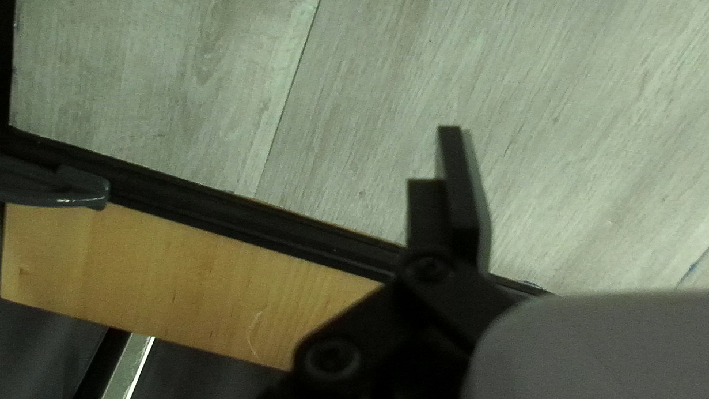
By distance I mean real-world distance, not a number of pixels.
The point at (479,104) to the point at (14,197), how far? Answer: 11.1 inches
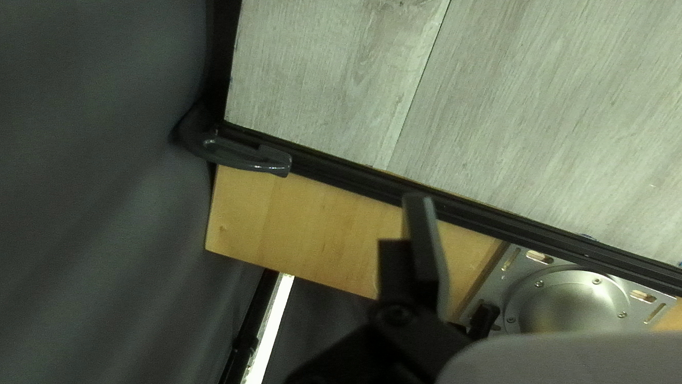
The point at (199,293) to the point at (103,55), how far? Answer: 11.9 inches
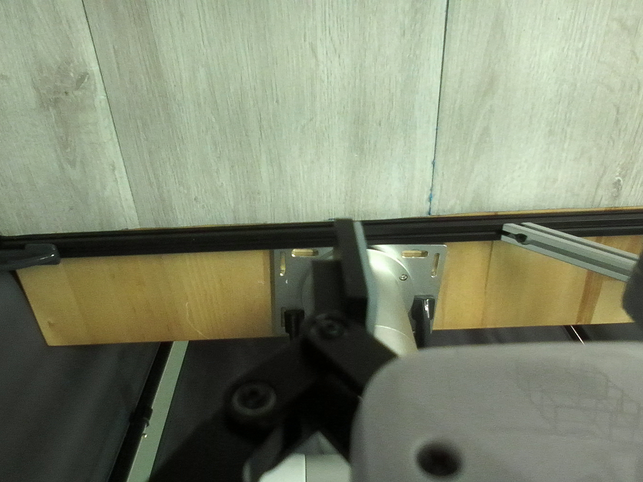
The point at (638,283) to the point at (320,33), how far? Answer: 13.6 inches
